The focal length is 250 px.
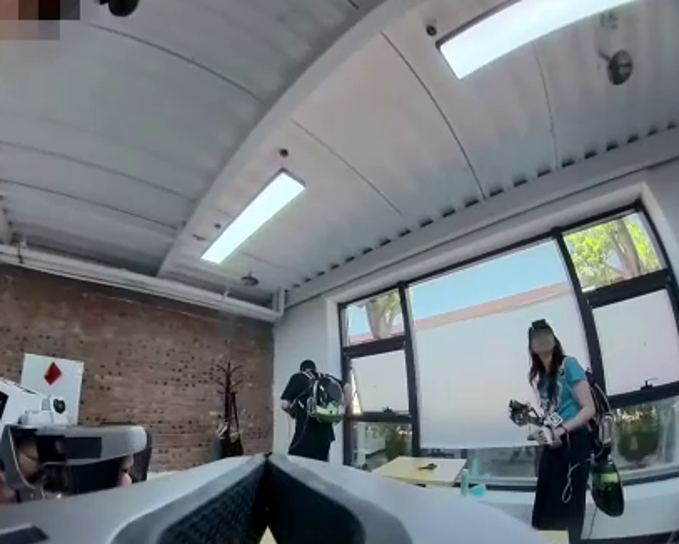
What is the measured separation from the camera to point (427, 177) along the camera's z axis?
6.981 ft

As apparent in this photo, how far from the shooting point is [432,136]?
5.832 feet

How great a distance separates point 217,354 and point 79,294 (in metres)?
1.878

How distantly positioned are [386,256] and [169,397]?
298.6 cm

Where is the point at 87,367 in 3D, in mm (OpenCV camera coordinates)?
(-2546, 869, 1622)

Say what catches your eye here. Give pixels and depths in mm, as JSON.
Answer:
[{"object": "red diamond", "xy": [52, 374], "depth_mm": 1051}]

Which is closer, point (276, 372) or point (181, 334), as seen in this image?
point (181, 334)

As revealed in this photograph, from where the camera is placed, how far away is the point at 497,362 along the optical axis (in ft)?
7.383

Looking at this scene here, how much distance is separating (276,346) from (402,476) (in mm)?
2725

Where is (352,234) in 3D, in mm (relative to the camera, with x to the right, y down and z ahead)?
(143, -393, 2739)

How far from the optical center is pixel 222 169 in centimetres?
157.1

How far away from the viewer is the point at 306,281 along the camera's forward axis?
3.517 m

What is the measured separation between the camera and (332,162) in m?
1.905

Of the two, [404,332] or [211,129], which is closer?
[211,129]

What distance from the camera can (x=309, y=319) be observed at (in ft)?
11.236

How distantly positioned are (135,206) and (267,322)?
2550 mm

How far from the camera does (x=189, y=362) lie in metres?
2.561

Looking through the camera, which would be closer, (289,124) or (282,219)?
(289,124)
